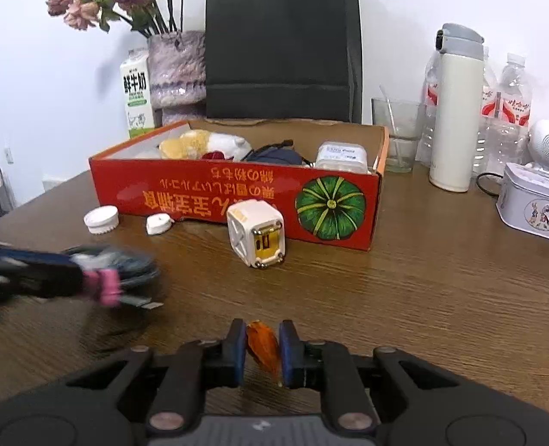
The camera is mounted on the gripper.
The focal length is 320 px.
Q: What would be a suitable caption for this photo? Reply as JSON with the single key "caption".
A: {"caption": "A robot gripper above a brown table with a red box, a small white cube and bottles"}
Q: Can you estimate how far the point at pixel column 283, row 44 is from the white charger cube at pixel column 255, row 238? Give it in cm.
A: 34.9 cm.
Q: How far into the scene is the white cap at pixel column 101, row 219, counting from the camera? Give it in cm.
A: 30.7 cm.
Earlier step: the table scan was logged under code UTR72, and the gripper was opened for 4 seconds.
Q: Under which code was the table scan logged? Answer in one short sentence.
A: The table scan was logged under code UTR72.
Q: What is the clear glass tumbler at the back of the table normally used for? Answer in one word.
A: Drinking
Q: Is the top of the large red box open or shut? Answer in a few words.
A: It is open.
